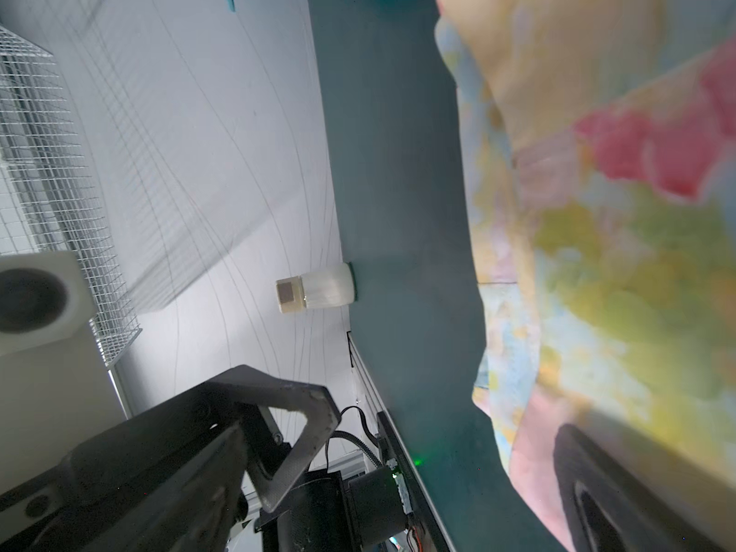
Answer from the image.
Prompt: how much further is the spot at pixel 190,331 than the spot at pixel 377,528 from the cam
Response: 25.4 cm.

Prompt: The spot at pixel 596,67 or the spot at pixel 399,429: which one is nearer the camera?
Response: The spot at pixel 596,67.

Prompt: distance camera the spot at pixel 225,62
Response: 47.7 cm.

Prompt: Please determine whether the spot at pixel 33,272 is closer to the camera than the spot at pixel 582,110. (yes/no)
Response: No.

